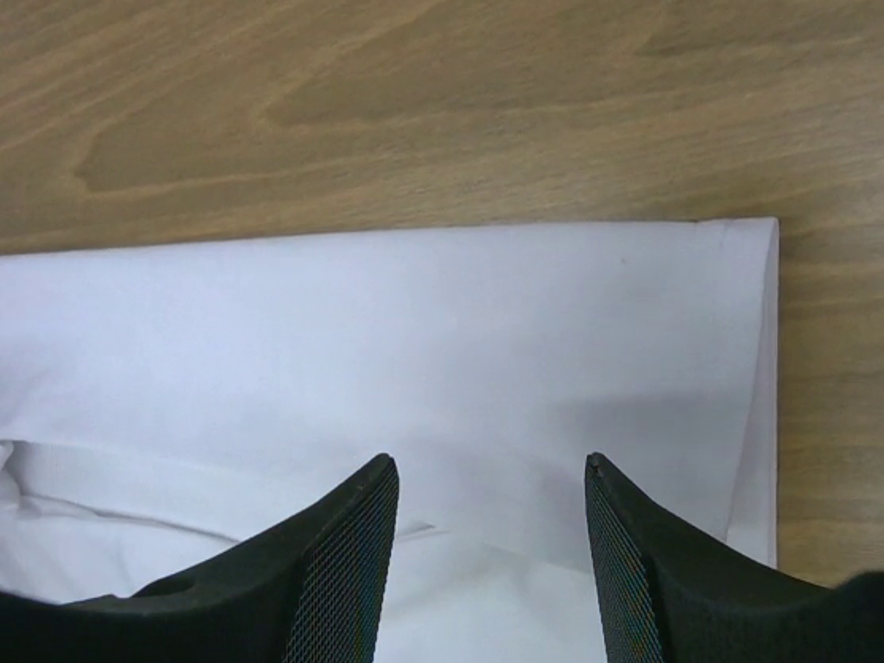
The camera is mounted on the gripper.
Tell me the gap between the fingertips and the white cloth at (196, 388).
162 mm.
